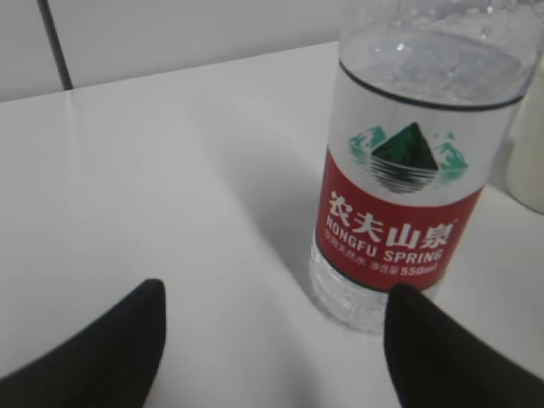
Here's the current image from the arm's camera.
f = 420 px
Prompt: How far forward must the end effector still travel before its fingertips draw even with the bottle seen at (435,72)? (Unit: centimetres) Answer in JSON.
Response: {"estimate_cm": 2.4}

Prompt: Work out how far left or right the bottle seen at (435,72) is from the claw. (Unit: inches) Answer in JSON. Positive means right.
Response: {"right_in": 1.7}

